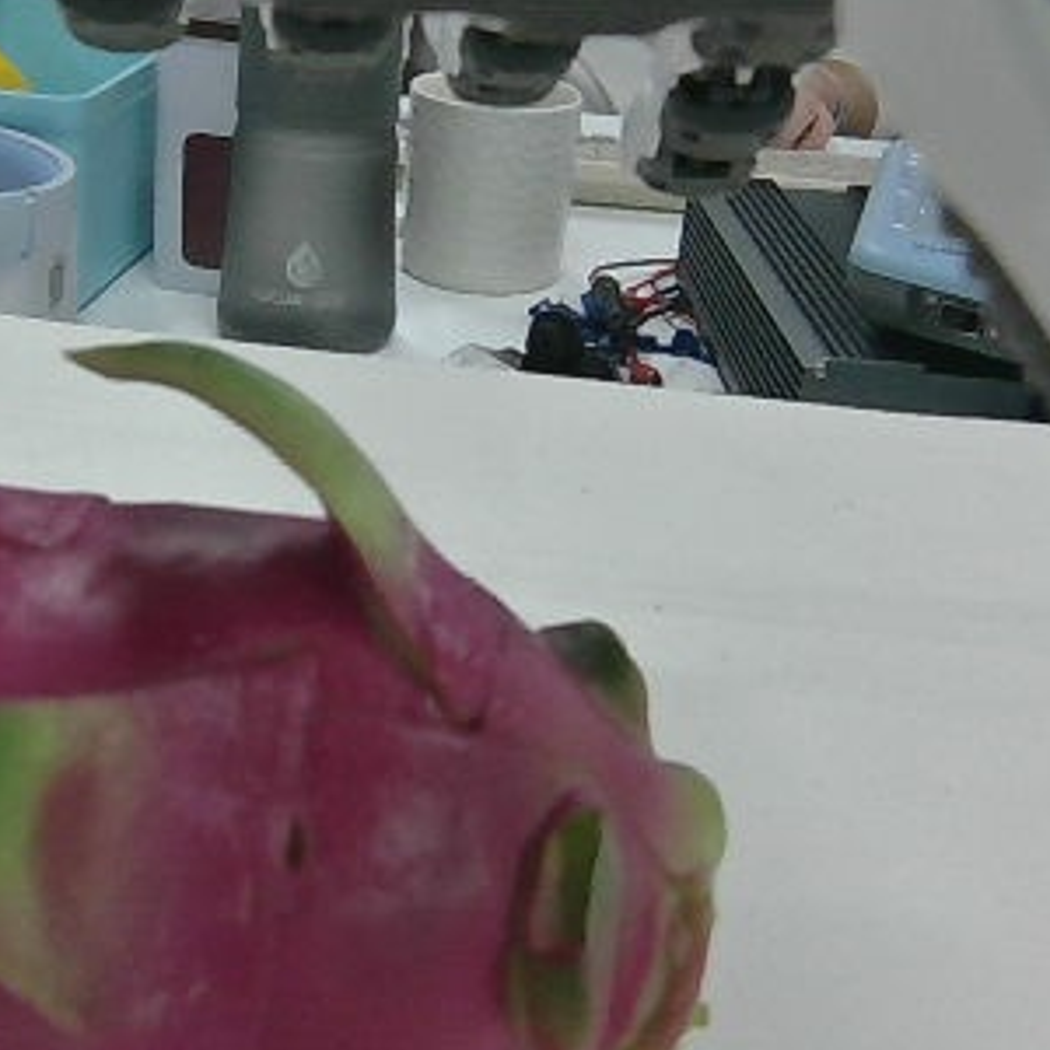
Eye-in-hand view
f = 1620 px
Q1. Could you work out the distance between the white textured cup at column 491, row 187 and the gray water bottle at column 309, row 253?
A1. 12.7 cm

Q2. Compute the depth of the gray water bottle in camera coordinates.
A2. Close to 69.1 cm.

